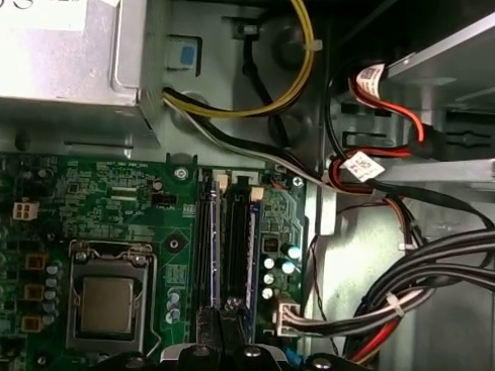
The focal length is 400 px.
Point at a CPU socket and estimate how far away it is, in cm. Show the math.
Location: (110, 312)
Edge pixels: (68, 296), (152, 300)
Span in the image = √((152 − 68)² + (300 − 296)²) = 84 px
Physical span ≈ 5.0 cm
Distance from the camera = focal length × physical span / span in the image = 400 × 5.0 / 84 = 23.8 cm
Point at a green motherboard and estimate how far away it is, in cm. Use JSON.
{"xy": [55, 265], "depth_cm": 24.0}
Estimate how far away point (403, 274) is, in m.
0.200
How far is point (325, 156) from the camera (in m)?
0.259
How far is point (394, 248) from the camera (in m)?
0.268
